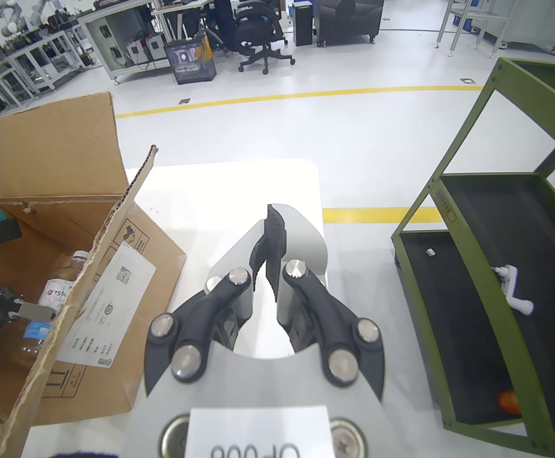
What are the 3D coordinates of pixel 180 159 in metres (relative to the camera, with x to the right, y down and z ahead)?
(-0.696, -0.488, 1.626)

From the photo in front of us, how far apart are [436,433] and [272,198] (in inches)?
36.40

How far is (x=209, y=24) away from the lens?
273.2cm

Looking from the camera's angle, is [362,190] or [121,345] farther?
[362,190]

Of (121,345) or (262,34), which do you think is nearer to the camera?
(121,345)

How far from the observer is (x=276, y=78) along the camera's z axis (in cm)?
224.8

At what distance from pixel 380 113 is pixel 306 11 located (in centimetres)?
208.4

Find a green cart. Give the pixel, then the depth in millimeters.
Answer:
[476,282], 463 millimeters

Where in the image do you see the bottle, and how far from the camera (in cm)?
(57, 294), 31.3 cm

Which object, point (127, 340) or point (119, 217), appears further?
point (127, 340)

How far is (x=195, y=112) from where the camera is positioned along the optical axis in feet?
6.672

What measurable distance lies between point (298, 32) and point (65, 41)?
4329mm

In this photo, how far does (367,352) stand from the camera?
0.206 ft

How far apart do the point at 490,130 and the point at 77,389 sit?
236.4cm

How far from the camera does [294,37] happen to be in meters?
2.821

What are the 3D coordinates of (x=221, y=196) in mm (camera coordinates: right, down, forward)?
(-105, -56, 463)

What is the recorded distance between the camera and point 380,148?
55.42 inches

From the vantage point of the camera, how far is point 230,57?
9.328 feet

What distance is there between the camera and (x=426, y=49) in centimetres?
233.1
